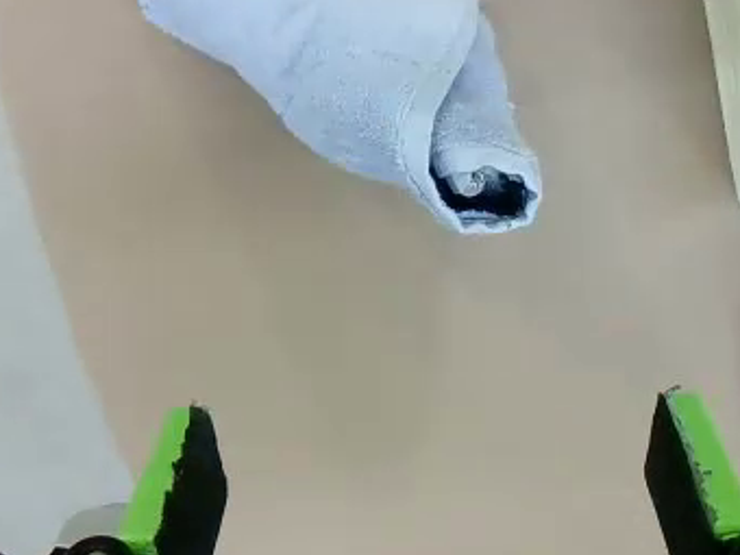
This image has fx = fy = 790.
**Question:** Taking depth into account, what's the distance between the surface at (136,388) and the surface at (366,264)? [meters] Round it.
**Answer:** 0.16 m

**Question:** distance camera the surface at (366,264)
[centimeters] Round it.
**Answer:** 43 cm

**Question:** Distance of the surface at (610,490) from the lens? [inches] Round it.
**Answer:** 19 in

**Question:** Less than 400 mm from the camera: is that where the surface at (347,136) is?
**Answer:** yep

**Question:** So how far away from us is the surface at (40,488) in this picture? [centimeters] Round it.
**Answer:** 155 cm

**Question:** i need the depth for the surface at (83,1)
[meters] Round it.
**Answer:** 0.39 m

